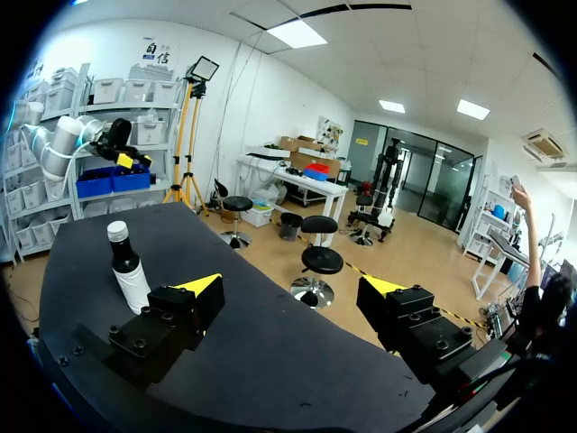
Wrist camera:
- Give me the range from the camera to the point at <326, 228>. Use a full sentence.
- The distance from the camera to the point at <326, 228> comes out to 1.5 m.
- Tell me the distance between the point at <386, 242> and the point at <152, 188>. Use a full sentence.
- Measured point to point, the point at <386, 242> and the point at <152, 188> are 3.2 m apart.
- distance camera the point at <433, 141>
Use a full sentence.
- The picture puts the point at <433, 141> at a depth of 3.9 m.
- Guess how far the point at <240, 304> is from the lens. Use a full sentence.
- The point at <240, 304> has a depth from the camera of 0.4 m.
- Is the point at <292, 248> farther from the camera than the point at <377, 190>, or is it the other way around? Use a full sentence.
- Out of the point at <292, 248> and the point at <377, 190>, the one further from the camera is the point at <377, 190>.
- Find the depth of the point at <152, 188>. Use a full sentence.
- From where the picture was taken, the point at <152, 188> is about 1.5 m away.
- Is the point at <386, 242> less than 1 m from the camera?
- No
